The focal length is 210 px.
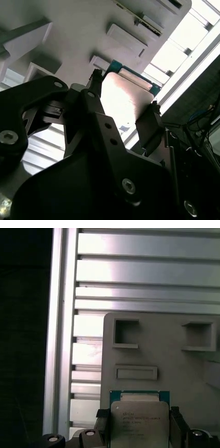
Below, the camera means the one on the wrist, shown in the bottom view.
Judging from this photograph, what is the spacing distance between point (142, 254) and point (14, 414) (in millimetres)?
1168

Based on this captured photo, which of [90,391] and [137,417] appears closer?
[137,417]

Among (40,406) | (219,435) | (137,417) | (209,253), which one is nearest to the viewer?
(137,417)

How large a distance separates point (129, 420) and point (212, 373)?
0.507 feet

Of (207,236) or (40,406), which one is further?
(40,406)

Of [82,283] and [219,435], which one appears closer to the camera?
[219,435]

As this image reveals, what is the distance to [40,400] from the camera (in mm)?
1153

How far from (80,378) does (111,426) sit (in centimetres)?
15.3

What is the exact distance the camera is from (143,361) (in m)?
0.282

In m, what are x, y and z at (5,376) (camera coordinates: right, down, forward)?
(-0.569, 0.210, 1.171)

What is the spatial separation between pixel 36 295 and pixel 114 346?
40.90 inches

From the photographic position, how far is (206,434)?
10.7 cm

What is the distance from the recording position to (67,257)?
30.2 centimetres

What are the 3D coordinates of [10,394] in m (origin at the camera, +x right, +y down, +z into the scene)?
(-0.542, 0.311, 1.165)

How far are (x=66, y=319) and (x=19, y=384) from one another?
100.6 centimetres

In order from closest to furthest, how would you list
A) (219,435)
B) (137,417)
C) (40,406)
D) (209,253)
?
(137,417) < (219,435) < (209,253) < (40,406)

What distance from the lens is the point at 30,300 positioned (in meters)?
1.172

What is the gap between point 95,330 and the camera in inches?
11.67

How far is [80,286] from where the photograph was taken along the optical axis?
0.992ft

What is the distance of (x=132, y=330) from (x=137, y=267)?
9.2 cm

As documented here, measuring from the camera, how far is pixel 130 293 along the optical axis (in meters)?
0.294

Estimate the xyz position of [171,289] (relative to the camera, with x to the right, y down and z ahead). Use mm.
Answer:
(88, -70, 289)

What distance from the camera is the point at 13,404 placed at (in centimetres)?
116.3
